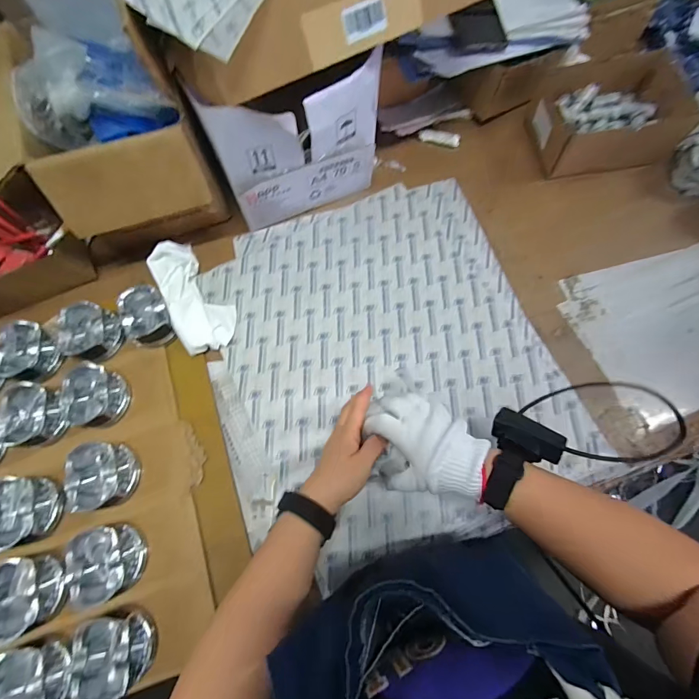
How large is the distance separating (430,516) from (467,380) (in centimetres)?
18.8

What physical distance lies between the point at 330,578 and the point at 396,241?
48.7 cm

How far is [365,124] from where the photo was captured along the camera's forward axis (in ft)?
1.733

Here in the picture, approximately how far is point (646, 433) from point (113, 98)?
33.04 inches

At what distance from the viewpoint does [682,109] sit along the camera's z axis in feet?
1.892

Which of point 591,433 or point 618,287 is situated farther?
point 618,287

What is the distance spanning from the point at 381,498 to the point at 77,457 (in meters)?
0.397

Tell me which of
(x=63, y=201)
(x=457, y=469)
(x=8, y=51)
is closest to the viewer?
(x=457, y=469)

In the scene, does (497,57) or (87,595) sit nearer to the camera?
(87,595)

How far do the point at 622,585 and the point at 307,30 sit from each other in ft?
2.040

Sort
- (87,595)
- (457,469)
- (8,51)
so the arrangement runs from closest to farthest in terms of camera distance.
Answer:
(457,469) < (87,595) < (8,51)

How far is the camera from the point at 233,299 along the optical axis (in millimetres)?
575

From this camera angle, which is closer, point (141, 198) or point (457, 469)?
point (457, 469)

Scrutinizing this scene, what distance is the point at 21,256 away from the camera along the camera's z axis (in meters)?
0.552

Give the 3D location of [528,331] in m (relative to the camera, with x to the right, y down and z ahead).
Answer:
(0.265, -0.027, 0.545)

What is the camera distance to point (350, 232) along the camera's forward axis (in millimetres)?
609

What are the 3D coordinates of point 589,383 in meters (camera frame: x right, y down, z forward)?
(0.340, 0.048, 0.524)

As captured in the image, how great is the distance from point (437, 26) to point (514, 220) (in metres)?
0.324

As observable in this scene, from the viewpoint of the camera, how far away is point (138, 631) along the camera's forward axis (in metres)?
0.419

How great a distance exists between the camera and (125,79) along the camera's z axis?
0.521m

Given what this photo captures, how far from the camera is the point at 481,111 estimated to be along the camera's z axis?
26.04 inches

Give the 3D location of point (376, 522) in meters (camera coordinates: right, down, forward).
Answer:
(0.034, 0.217, 0.463)

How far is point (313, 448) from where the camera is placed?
0.494 metres
